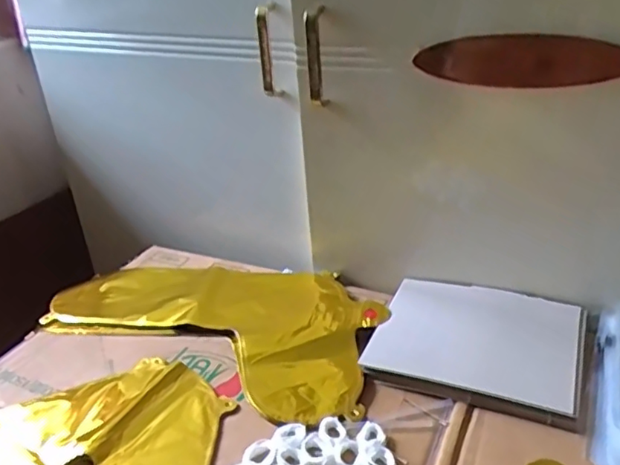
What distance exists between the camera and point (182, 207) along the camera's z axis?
1626 millimetres

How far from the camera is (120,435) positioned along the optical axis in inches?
20.76

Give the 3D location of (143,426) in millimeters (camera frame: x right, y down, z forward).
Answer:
(-150, 175, 537)

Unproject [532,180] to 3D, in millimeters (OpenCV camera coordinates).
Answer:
(276, -64, 739)

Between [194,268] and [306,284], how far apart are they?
162 millimetres

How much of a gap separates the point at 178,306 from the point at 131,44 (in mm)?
814

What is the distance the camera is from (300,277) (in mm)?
777

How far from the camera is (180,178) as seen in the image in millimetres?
1621

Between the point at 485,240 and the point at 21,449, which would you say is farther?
the point at 485,240

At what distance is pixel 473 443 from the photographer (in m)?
0.509

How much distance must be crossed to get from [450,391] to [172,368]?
27.9 cm

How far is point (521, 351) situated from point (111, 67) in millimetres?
1045

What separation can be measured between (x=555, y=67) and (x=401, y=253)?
311 mm

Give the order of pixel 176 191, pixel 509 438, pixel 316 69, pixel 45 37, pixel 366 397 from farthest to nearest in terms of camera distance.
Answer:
pixel 176 191
pixel 45 37
pixel 316 69
pixel 366 397
pixel 509 438

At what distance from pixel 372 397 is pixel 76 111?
911 millimetres

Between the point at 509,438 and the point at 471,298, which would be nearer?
the point at 509,438

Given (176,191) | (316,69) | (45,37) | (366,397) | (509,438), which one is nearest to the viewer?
(509,438)

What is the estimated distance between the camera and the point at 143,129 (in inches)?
56.14

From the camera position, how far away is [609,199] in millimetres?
714

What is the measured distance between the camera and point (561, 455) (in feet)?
1.615

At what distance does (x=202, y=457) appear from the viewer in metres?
0.504

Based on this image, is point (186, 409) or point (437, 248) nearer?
point (186, 409)

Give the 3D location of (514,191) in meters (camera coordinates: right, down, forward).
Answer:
(0.257, -0.052, 0.748)
